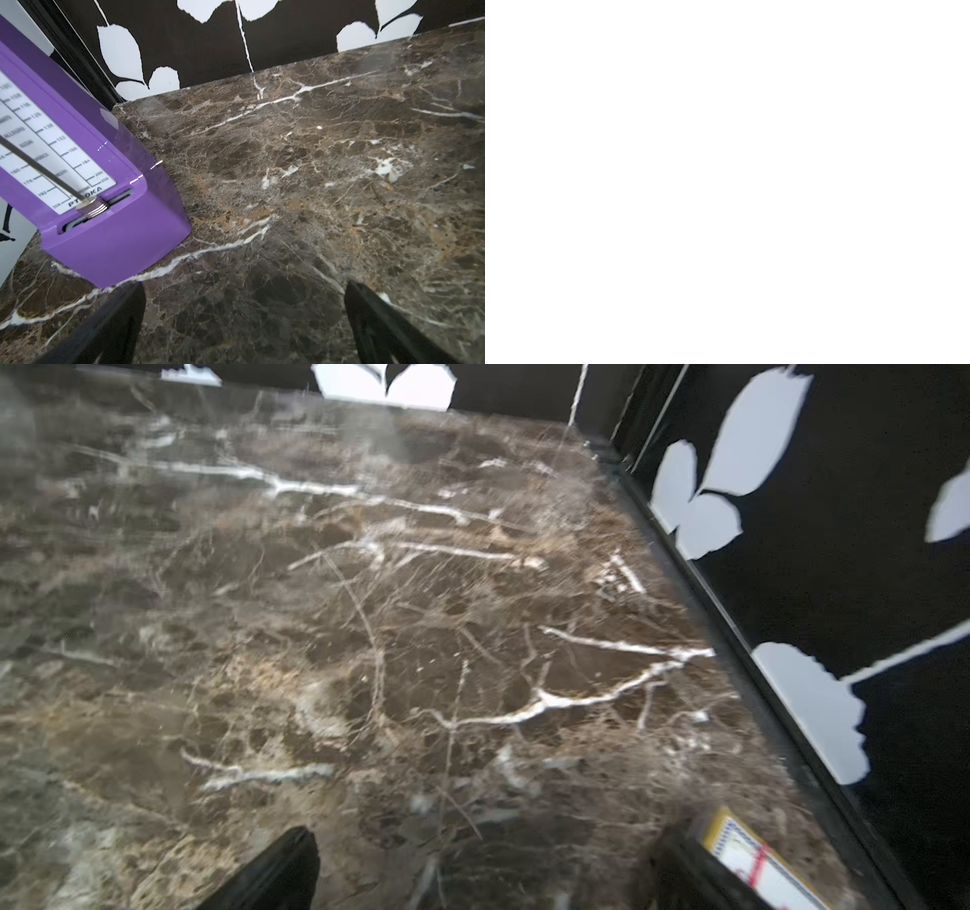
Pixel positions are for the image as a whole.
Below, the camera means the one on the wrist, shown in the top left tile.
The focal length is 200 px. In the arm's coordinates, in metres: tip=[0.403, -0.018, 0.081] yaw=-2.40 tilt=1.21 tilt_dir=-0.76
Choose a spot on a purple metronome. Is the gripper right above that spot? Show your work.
Purple metronome: pixel (111, 240)
Where the gripper would land: (264, 319)
Offset right in the picture ≈ -0.115 m
Offset up in the picture ≈ 0.048 m
Picture right, in the arm's axes = (cos(yaw), sin(yaw)) = (cos(-2.40), sin(-2.40)) = (-0.737, -0.675)
Picture up, in the arm's axes = (-sin(yaw), cos(yaw)) = (0.675, -0.737)
Move = offset right × picture right + offset up × picture up = -0.115 × (-0.737, -0.675) + 0.048 × (0.675, -0.737) = (0.117, 0.042) m
Target = tip + move = (0.403, -0.018) + (0.117, 0.042) = (0.520, 0.024) m
Distance to move = √(0.117² + 0.042²) = 0.124 m
Lined up (within 0.02 m)? 0.124 ≥ 0.02, so no
